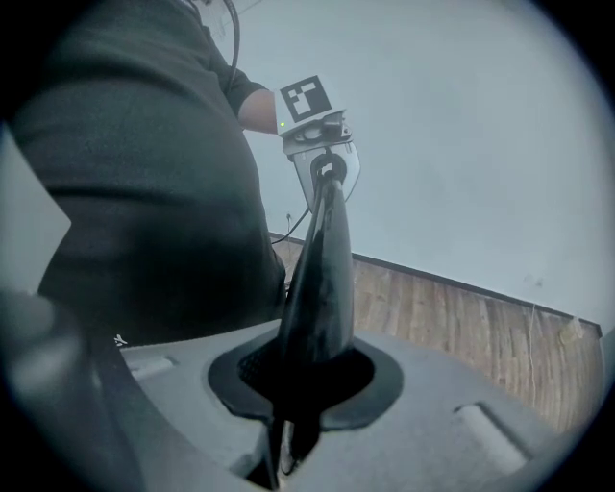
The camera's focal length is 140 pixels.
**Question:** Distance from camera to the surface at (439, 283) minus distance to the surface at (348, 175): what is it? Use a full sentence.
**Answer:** The depth gap between the surface at (348, 175) and the farther surface at (439, 283) is 79.4 centimeters.

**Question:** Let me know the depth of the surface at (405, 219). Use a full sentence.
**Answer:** The camera sees the surface at (405, 219) at a depth of 86.2 centimeters.

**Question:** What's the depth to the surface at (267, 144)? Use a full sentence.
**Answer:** Relative to the camera, the surface at (267, 144) sits at a depth of 97.0 centimeters.

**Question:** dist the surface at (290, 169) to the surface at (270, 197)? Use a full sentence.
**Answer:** The segment joining the surface at (290, 169) and the surface at (270, 197) has a length of 38.7 centimeters.

